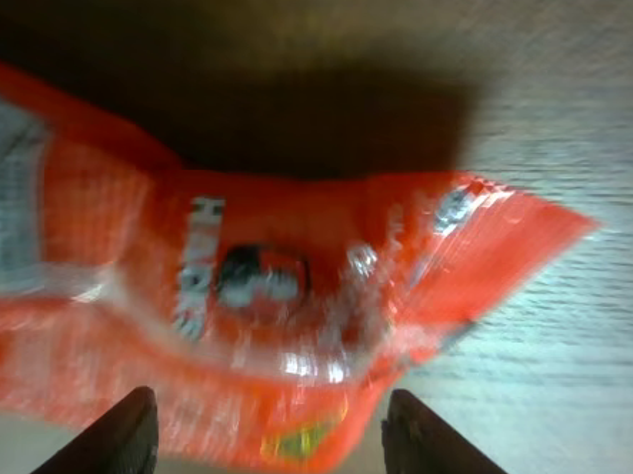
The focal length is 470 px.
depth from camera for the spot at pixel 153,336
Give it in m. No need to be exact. 0.10
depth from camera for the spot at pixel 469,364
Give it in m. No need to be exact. 0.16
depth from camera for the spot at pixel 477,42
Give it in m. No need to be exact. 0.10
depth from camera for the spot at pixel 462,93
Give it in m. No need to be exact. 0.11
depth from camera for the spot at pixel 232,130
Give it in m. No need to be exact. 0.11
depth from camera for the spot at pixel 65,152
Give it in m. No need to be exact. 0.08
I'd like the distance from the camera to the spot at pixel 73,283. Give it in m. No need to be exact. 0.10
